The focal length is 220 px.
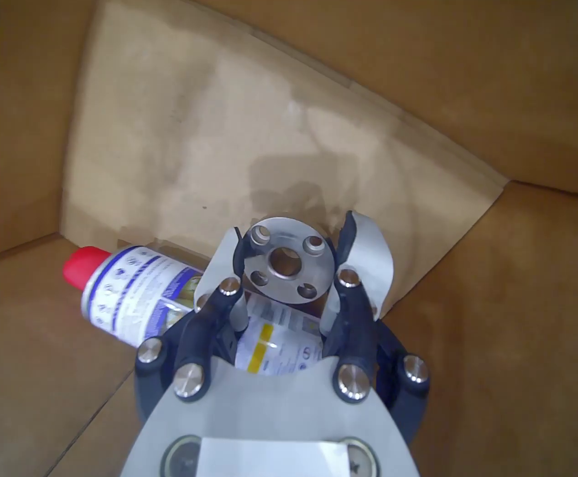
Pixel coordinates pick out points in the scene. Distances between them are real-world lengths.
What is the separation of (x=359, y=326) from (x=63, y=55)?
0.238m

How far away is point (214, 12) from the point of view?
0.113m

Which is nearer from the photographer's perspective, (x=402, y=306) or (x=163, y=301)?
(x=163, y=301)

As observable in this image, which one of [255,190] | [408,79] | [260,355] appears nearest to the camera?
[408,79]

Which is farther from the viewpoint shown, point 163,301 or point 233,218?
point 233,218

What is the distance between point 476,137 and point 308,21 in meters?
0.093

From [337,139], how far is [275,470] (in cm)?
14.4

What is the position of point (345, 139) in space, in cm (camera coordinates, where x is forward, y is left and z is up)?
(13.1, -3.5, 6.0)

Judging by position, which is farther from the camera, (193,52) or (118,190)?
(118,190)

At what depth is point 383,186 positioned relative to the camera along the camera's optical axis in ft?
0.447

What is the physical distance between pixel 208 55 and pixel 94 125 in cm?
10.5

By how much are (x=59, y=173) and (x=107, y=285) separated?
4.88 inches

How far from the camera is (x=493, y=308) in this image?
0.324ft

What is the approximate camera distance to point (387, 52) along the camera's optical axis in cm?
7.5

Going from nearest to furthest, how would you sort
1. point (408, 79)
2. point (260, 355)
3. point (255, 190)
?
point (408, 79) < point (260, 355) < point (255, 190)

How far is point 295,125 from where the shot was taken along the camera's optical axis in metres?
0.132

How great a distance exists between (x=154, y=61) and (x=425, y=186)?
0.631 feet

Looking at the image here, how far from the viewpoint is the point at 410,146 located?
0.126 meters

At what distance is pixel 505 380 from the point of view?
7.9cm

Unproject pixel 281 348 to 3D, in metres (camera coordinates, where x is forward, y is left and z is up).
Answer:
(0.125, 0.004, -0.064)

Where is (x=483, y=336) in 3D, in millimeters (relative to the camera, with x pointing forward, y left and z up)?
(97, -90, -46)

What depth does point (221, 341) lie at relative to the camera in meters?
0.082

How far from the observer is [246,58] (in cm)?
12.2
